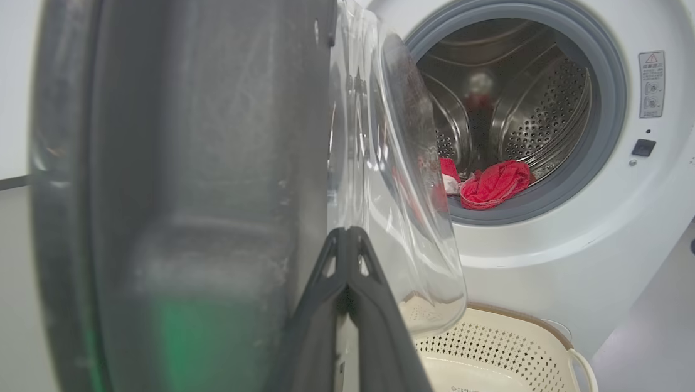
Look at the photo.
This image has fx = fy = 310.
Between the spot at column 492, row 230 and the spot at column 682, row 269, the greater distance from the camera belongs to the spot at column 682, row 269.
Of the spot at column 608, row 325 and the spot at column 456, row 372, the more remote from the camera is the spot at column 456, row 372.
In this image, the depth of the spot at column 599, row 129 is roughly 38.4 centimetres.
In this image, the depth of the spot at column 453, row 125 is roughly 79.4 centimetres.
